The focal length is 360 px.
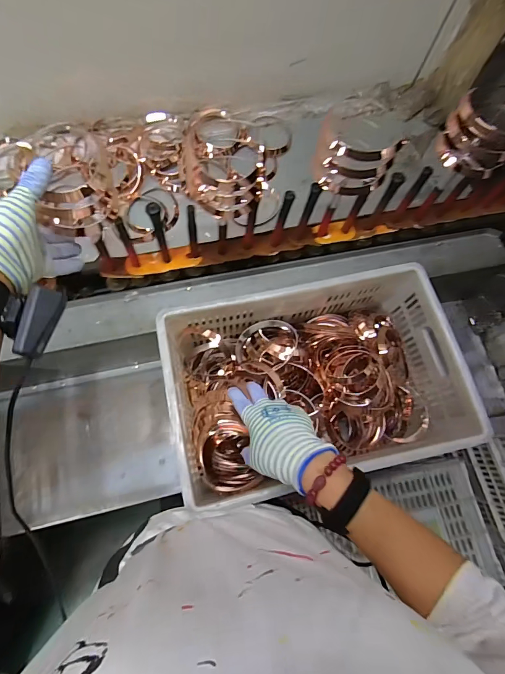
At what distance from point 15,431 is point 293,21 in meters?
1.034

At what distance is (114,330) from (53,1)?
66.7cm

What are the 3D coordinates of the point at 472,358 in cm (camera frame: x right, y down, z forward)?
(50.9, 4.9, 84.2)

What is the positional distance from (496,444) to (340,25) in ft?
3.229

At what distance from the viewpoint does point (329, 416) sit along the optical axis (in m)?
0.667

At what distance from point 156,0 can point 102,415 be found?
0.871 meters

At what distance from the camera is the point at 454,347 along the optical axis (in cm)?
58.5

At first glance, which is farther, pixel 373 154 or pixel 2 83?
pixel 2 83

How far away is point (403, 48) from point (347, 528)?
914mm

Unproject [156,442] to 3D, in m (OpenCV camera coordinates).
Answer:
(-0.195, 0.213, 0.733)

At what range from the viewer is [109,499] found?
2.340 ft

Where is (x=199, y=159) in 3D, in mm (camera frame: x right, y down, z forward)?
(-113, -380, 769)

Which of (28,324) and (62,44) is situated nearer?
(28,324)

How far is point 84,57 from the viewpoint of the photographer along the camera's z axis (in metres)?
0.763

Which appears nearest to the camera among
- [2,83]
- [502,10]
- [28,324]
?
[28,324]

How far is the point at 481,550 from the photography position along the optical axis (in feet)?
2.751

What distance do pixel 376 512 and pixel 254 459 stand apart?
15.0 cm

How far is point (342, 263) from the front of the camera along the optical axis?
2.359 feet

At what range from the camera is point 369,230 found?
0.725m

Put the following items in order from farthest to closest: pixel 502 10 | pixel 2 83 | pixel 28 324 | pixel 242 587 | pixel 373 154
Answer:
pixel 2 83, pixel 502 10, pixel 373 154, pixel 28 324, pixel 242 587

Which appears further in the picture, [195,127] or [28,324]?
[195,127]

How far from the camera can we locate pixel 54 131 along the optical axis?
2.483ft

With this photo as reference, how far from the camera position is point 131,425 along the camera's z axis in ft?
2.459
